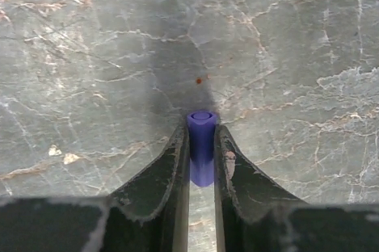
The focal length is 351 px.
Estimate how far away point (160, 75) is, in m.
0.14
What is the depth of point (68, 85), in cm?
13.8
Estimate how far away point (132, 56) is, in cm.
13.8
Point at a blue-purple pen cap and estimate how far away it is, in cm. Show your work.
Pixel: (201, 138)
Opposite edges: (201, 110), (201, 186)
Span in the image = 186 − 110 = 76 px
Physical span ≈ 3.3 cm
Distance = focal length × physical span ÷ span in the image = 351 × 3.3 ÷ 76 = 15.2 cm
